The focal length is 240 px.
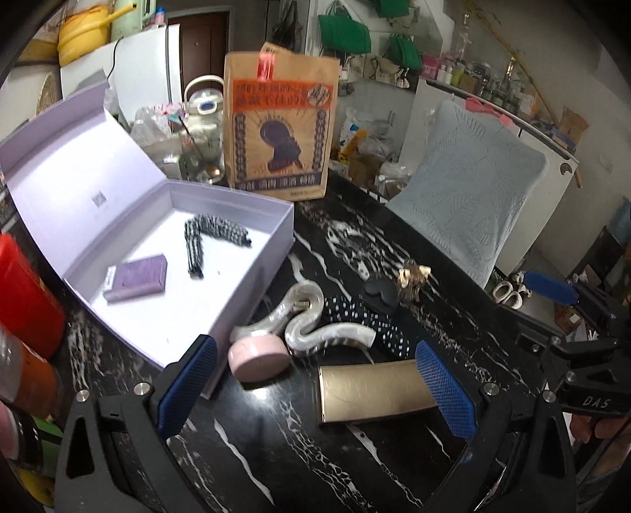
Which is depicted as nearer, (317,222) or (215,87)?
(317,222)

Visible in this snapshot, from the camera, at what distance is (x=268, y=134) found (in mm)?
288

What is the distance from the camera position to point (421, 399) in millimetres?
159

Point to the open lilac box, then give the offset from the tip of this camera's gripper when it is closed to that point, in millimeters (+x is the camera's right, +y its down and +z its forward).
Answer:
(253, 271), offset (-56, -31, 88)

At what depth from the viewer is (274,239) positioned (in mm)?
248

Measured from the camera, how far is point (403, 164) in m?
1.643

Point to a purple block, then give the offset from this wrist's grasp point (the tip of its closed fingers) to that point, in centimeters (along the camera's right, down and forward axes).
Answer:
(135, 278), offset (-21.3, -2.1, 10.1)

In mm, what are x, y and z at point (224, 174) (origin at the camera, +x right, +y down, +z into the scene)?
(-176, -180, 424)

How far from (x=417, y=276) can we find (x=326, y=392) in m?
0.158

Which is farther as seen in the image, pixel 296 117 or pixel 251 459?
pixel 296 117

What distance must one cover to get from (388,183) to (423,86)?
784 mm

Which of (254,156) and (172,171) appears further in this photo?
(172,171)

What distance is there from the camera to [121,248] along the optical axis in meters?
0.258

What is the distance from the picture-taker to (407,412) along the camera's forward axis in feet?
0.505

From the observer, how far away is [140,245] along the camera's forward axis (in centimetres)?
28.7

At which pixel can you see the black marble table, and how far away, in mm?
(275, 454), 154 mm

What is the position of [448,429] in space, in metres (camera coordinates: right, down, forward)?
(0.130, 0.158, 0.169)

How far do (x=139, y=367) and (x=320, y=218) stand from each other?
31.2cm

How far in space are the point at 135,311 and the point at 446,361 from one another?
0.967 ft

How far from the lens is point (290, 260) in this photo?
0.978 feet

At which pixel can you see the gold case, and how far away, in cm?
(370, 391), 16.4 cm
